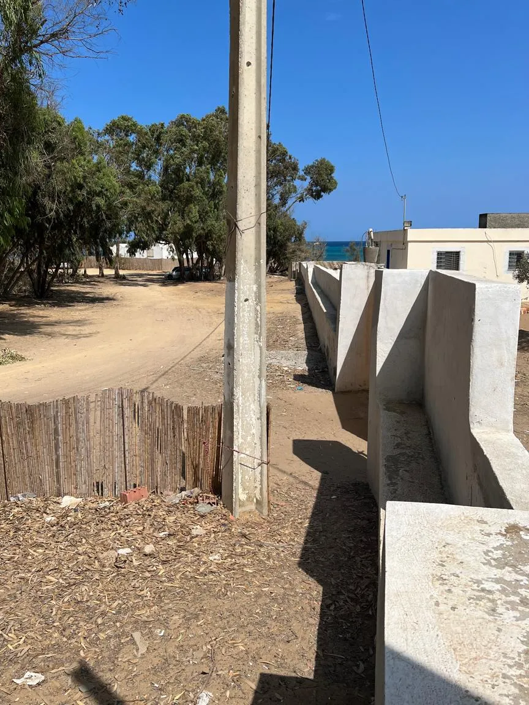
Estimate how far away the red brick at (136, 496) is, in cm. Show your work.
Edges: (120, 498), (148, 492)
True span ≈ 24.9 cm
Span in pixels = √((148 − 120)² + (498 − 492)²) = 29 px
Focal length ≈ 570 px
Distance from the camera = focal length × true span ÷ span in pixels = 570 × 24.9 ÷ 29 = 489.4 cm
